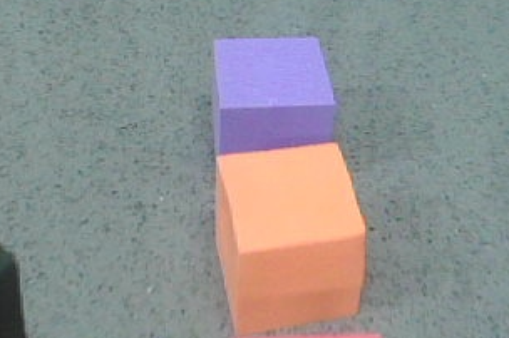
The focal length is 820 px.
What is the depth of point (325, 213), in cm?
36.4
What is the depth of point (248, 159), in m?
0.386
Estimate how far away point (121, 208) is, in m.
0.438
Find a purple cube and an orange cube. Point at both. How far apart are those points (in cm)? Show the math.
Purple cube: pixel (275, 101), depth ≈ 42.3 cm
Orange cube: pixel (290, 218), depth ≈ 36.0 cm
Offset in the image plane ≈ 5.2 cm
Depth offset = 42.3 - 36.0 = 6.3 cm
Distance = sqrt(offset in the image plane^2 + depth offset^2) = sqrt(5.2^2 + 6.3^2) = 8.2 cm
